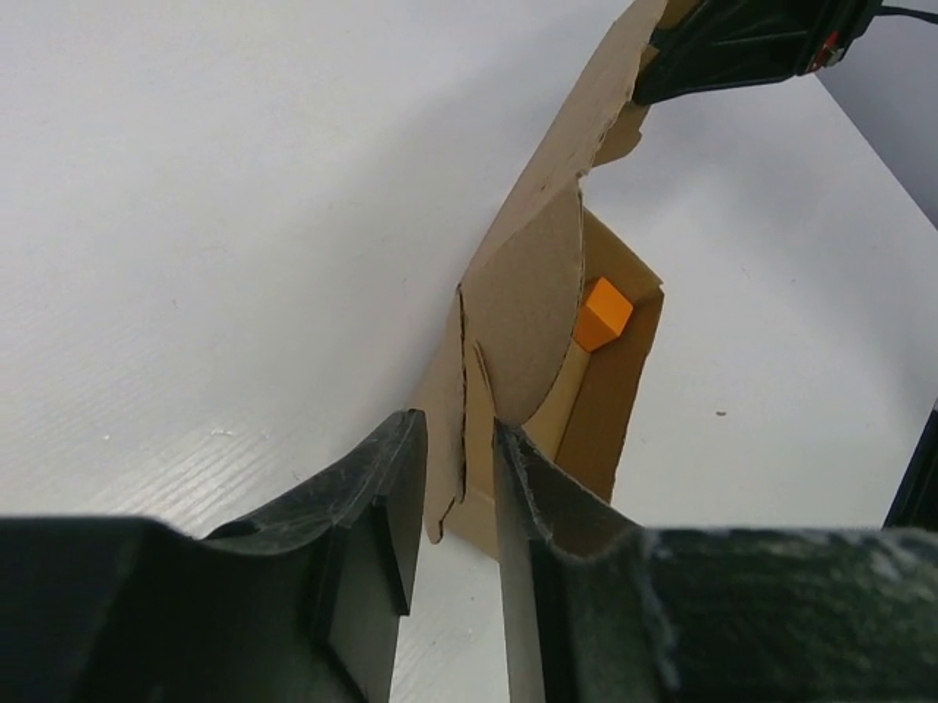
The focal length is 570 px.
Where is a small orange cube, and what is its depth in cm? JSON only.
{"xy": [604, 314], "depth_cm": 32.9}
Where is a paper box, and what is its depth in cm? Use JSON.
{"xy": [509, 362], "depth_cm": 13.4}
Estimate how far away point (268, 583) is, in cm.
4.6
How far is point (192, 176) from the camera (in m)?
0.291
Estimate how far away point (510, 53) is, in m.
0.415
